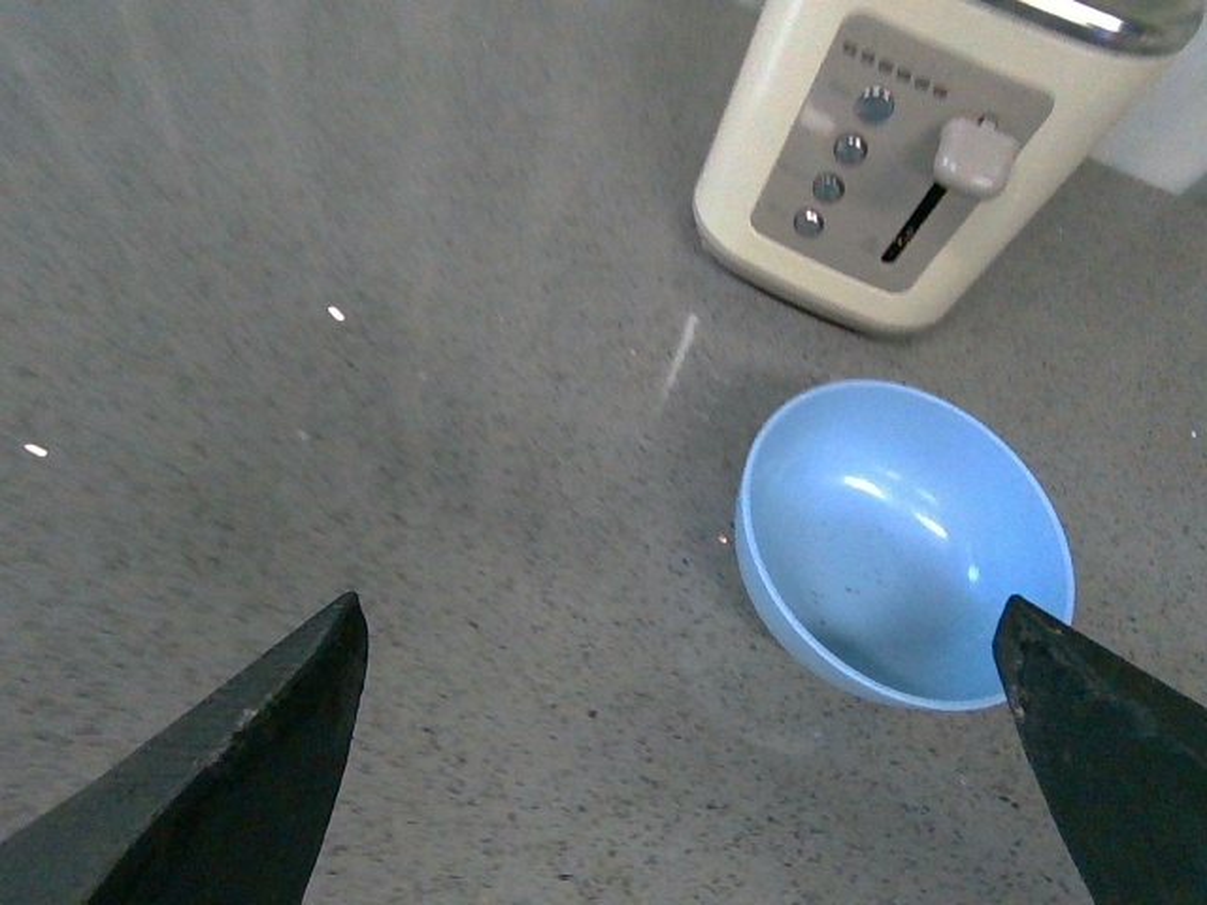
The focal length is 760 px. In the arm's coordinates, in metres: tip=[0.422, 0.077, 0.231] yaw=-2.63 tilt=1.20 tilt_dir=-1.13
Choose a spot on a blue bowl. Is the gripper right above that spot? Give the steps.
Blue bowl: at (891, 532)
Spot straight below the gripper: (518, 876)
Gap right in the image ≈ 0.156 m
Gap up in the image ≈ 0.142 m
Image right, in the arm's axes = (cos(yaw), sin(yaw)) = (cos(-2.63), sin(-2.63)) = (-0.872, -0.490)
Image up, in the arm's axes = (-sin(yaw), cos(yaw)) = (0.490, -0.872)
Move = gap right × image right + gap up × image up = 0.156 × (-0.872, -0.490) + 0.142 × (0.490, -0.872) = (-0.066, -0.200) m
Target = tip + move = (0.422, 0.077) + (-0.066, -0.200) = (0.356, -0.123) m
Distance to move = √((-0.066)² + (-0.200)²) = 0.211 m
Lined up (within 0.02 m)? 0.211 ≥ 0.02, so no
